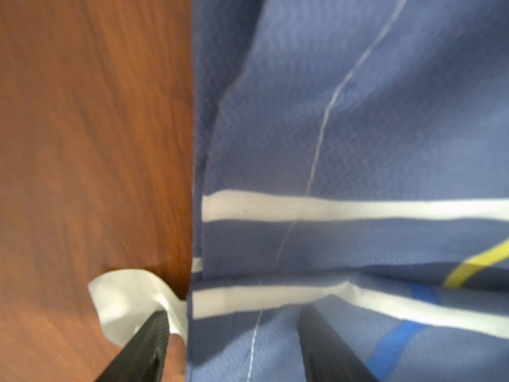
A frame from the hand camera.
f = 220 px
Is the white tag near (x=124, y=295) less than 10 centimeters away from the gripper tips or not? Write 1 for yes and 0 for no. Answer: 1
